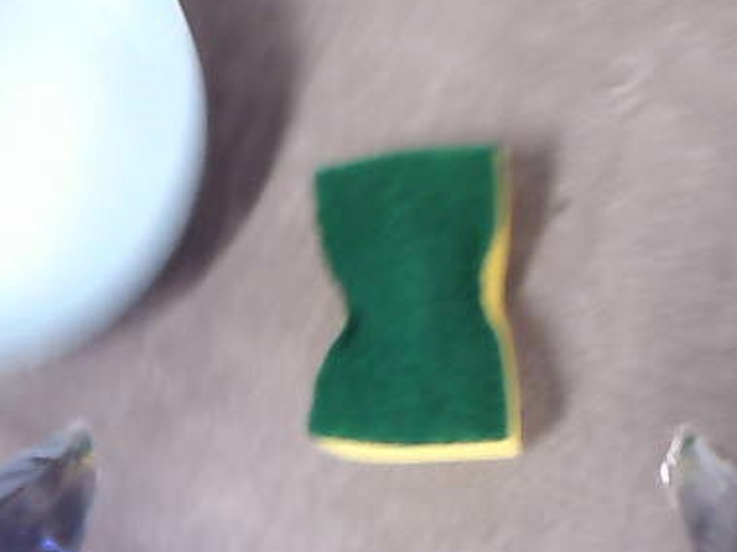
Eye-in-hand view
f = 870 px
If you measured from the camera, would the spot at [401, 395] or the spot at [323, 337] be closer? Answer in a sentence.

The spot at [401, 395] is in front.

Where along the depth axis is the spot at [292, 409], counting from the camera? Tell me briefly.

Depth: 324 millimeters.

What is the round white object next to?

A green and yellow sponge

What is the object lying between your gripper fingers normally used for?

It is normally used for scrubbing and washing dishes or surfaces.

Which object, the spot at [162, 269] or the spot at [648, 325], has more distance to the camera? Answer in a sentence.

The more distant is the spot at [162, 269].

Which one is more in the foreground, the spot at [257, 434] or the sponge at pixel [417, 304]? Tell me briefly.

Looks like the sponge at pixel [417, 304].

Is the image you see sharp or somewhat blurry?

Somewhat blurry

